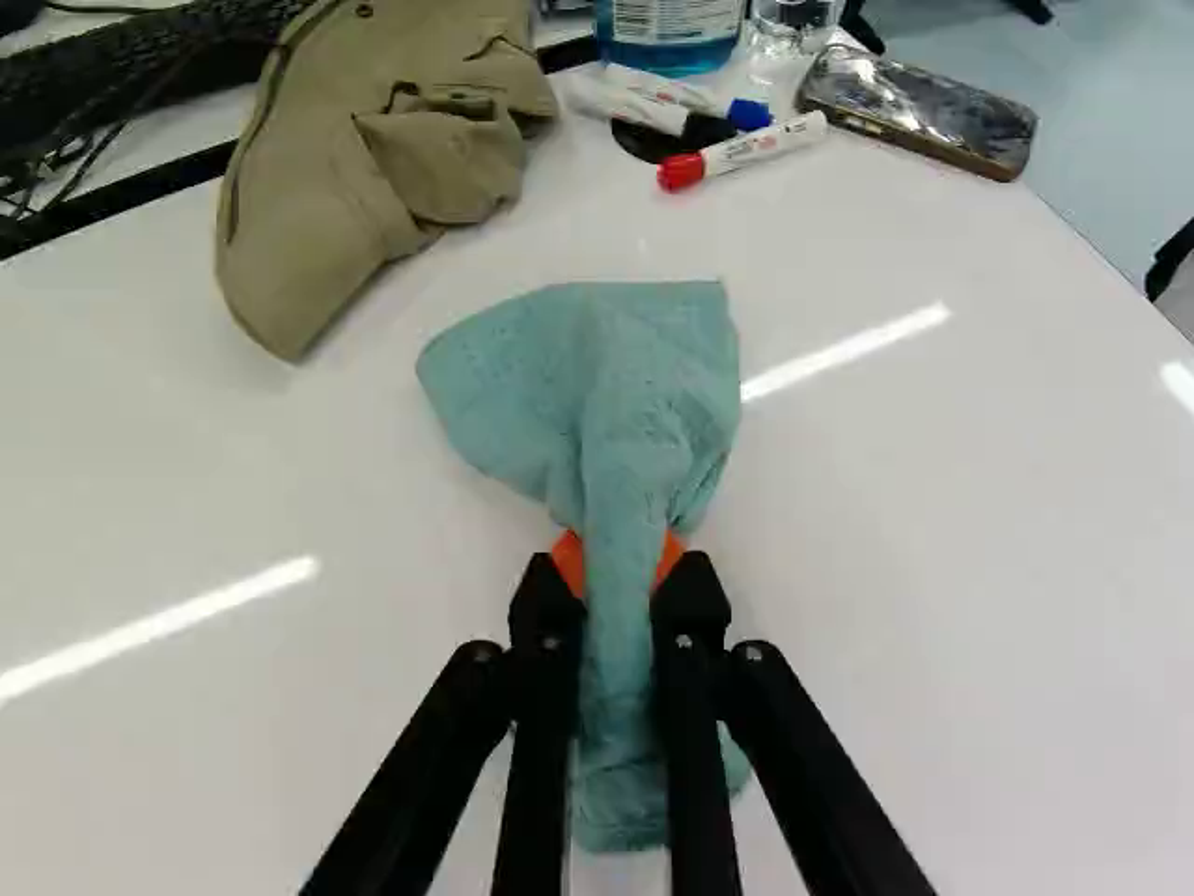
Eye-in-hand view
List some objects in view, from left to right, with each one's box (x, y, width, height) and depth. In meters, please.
- blue liquid bottle: [593, 0, 150, 77]; 0.310 m
- blue-capped marker: [604, 63, 168, 68]; 0.294 m
- red-capped marker: [657, 110, 171, 82]; 0.281 m
- smartphone: [797, 45, 240, 136]; 0.297 m

